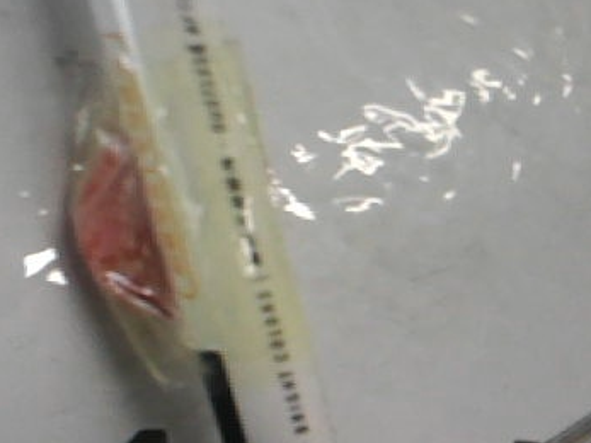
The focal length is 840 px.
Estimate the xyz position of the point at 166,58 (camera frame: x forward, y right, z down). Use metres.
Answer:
(0.111, -0.017, -0.021)

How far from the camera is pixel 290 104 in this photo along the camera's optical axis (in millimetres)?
145

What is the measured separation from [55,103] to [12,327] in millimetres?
33

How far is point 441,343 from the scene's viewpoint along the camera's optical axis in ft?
0.530

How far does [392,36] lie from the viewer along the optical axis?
15.6 centimetres

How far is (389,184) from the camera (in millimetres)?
155

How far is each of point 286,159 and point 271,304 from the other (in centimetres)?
4.0

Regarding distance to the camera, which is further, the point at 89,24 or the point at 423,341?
the point at 423,341

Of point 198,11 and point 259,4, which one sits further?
point 259,4

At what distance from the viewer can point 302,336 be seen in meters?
0.113

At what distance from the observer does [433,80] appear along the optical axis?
16.1cm

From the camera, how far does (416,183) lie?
159 millimetres

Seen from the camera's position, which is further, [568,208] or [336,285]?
[568,208]

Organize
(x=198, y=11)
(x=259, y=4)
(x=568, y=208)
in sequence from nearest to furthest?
(x=198, y=11) → (x=259, y=4) → (x=568, y=208)

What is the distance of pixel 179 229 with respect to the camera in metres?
0.110

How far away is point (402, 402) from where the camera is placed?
0.157 metres

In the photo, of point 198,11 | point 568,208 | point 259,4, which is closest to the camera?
point 198,11

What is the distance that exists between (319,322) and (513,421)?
5.3 centimetres

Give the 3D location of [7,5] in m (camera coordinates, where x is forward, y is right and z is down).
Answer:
(0.123, -0.040, -0.030)

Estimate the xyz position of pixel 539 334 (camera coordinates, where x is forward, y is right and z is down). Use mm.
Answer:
(175, 52, 24)

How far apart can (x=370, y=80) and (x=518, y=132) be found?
0.125ft

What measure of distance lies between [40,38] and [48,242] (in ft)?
0.096

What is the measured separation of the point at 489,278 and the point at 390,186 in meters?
0.031
